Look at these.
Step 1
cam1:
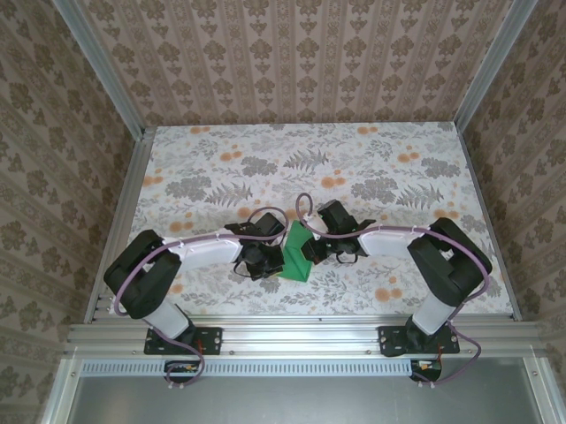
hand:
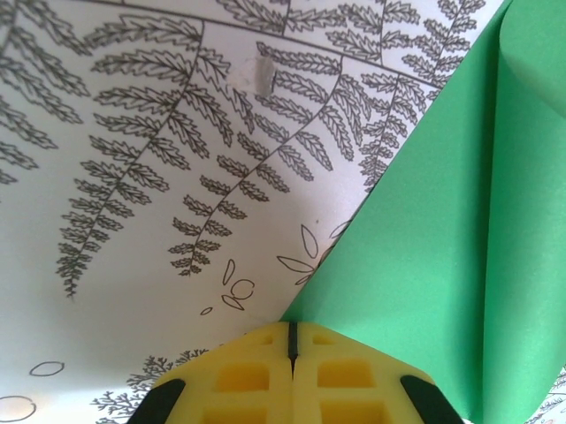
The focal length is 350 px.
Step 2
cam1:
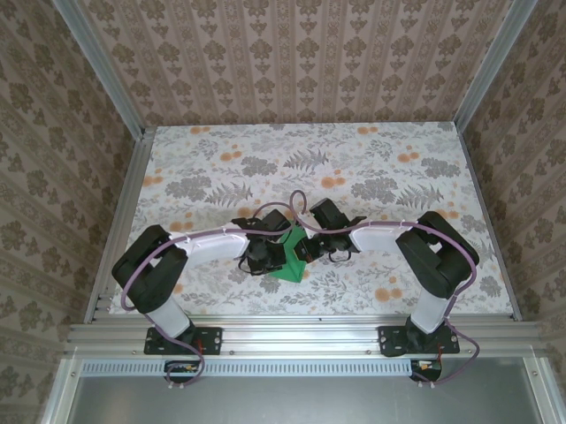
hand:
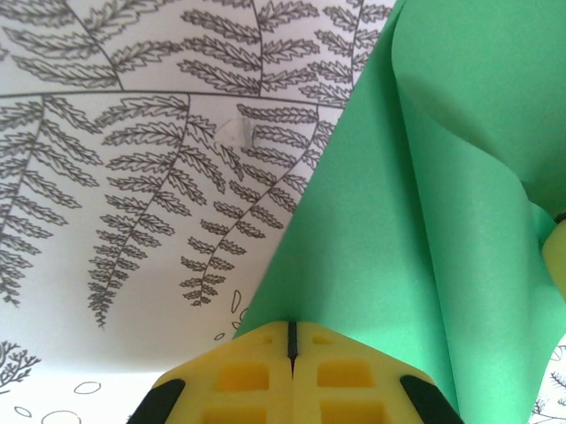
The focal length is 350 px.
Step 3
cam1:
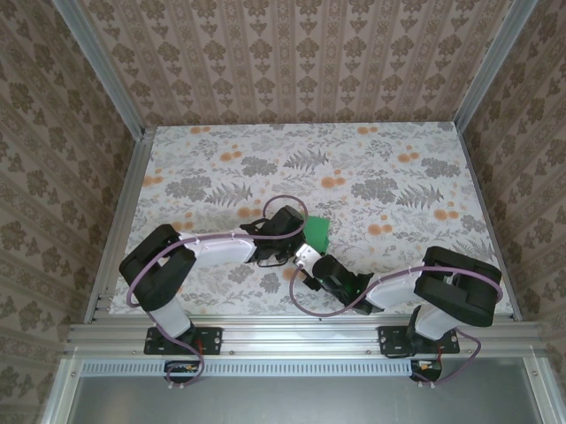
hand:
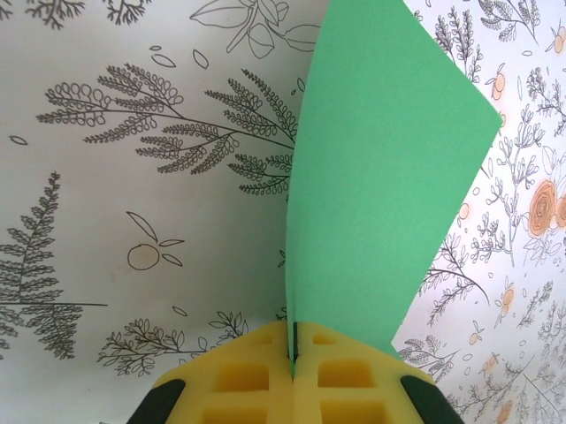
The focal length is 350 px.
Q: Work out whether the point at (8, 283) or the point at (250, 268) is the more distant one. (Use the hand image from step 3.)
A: the point at (250, 268)
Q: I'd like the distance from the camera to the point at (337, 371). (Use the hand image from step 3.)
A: about 2.8 inches
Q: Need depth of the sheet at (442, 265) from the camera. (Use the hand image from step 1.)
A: about 3.8 inches
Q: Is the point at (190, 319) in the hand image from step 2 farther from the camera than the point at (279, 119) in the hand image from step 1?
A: yes
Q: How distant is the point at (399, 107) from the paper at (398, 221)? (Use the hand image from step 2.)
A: about 1.1 inches
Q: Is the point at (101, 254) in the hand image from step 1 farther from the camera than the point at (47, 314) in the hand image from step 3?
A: no
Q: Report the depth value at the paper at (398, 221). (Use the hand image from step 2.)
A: about 3.3 inches
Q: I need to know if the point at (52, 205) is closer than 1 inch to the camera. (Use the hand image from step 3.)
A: no
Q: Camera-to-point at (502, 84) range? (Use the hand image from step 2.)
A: about 3.0 inches
